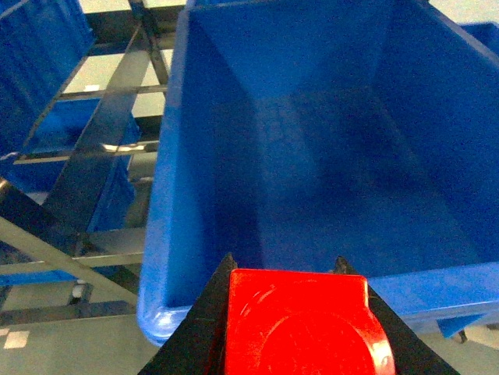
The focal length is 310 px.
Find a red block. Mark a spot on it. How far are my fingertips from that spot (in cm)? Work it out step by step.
Where the fingertips would meet: at (283, 264), depth ≈ 10.1 cm
Red block: at (300, 323), depth ≈ 6.4 cm
Ahead = object depth − fingertip depth = 6.4 − 10.1 = -3.7 cm
Right of the fingertips ≈ 0.0 cm
Down from the fingertips ≈ 0.4 cm
Total distance = √(ahead² + right² + down²) = √((-3.7)² + 0.0² + 0.4²) = 3.7 cm
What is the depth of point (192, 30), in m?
0.454
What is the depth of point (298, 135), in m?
0.533
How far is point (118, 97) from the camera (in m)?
0.638
